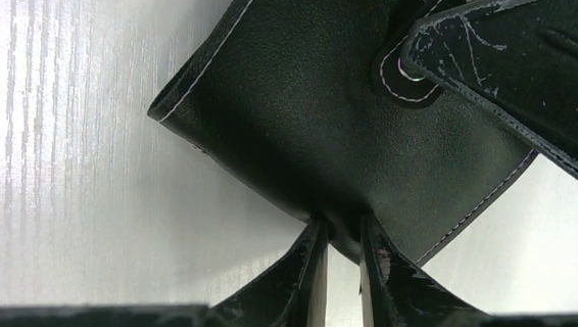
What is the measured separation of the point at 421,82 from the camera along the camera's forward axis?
13.3cm

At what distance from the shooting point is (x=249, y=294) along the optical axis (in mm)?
84

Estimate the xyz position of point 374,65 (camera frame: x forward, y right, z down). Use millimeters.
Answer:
(130, 26, -29)

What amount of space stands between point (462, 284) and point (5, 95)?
17.0 centimetres

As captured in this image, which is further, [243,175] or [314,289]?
[243,175]

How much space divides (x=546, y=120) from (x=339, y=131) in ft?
0.191

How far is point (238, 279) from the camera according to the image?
0.489ft

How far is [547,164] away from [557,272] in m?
0.060

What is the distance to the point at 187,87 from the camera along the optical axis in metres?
0.121

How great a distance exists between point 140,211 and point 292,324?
81 millimetres

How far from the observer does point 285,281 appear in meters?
0.090

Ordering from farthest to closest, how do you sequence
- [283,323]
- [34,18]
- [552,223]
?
[552,223] > [34,18] > [283,323]

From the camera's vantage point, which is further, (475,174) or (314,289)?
(475,174)

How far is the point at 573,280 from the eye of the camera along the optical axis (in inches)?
7.95

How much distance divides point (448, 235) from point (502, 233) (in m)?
0.047

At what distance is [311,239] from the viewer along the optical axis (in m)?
0.118

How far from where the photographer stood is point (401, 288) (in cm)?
8.2

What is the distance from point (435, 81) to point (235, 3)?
0.057 meters

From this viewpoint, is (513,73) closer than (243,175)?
Yes

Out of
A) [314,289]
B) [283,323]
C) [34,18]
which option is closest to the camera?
[283,323]

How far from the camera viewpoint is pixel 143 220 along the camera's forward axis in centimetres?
13.5

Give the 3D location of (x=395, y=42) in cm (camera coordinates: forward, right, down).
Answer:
(12.9, 3.2, -3.6)

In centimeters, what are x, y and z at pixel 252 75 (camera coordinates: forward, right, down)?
(12.5, -1.0, -2.4)
